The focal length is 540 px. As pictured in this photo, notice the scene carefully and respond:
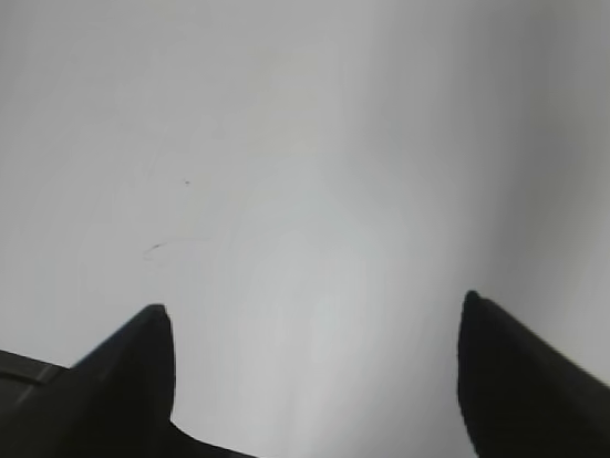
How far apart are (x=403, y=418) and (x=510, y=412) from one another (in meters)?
0.264

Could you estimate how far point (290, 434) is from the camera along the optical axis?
1.161ft

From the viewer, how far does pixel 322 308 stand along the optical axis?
34.3 cm

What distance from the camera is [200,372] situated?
0.361 meters

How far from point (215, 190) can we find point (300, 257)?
0.069 meters

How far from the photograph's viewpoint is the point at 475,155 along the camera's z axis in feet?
1.050

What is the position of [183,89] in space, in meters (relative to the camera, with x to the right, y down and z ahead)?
(-0.077, -0.089, 0.347)

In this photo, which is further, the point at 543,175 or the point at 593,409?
the point at 543,175

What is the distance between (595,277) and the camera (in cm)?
31.4

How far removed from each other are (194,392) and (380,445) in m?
0.125

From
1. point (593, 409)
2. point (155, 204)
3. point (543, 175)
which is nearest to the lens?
point (593, 409)

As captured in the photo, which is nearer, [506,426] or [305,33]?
[506,426]

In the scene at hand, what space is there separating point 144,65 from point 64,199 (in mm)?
103

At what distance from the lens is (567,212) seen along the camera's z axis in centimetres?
31.4

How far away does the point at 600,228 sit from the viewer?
31.1cm

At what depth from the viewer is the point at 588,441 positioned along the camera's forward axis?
0.226 feet

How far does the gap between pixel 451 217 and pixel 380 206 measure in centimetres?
4.3

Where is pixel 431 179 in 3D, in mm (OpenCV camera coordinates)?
(76, -30, 325)

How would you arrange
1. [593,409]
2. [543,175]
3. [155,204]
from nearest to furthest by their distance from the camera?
[593,409] < [543,175] < [155,204]

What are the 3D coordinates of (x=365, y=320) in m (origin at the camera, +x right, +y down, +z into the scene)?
(0.038, 0.057, 0.339)

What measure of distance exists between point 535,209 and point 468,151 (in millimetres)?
52

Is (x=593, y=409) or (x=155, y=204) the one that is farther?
(x=155, y=204)

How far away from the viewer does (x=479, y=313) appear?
0.108 metres
